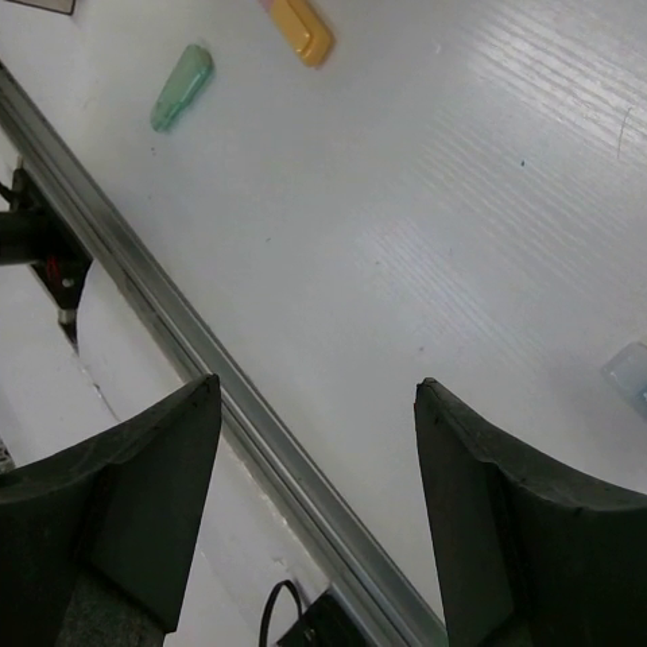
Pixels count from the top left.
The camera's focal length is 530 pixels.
**Question:** How far forward is the yellow cap near 314,34, measured from the fingertips along where the gripper points? Round it. Spell it out.
**Answer:** twenty-six centimetres

**Question:** How far do I shift left or right to line up with the yellow cap near 314,34? Round it. Spell it out.
**Answer:** one centimetre left

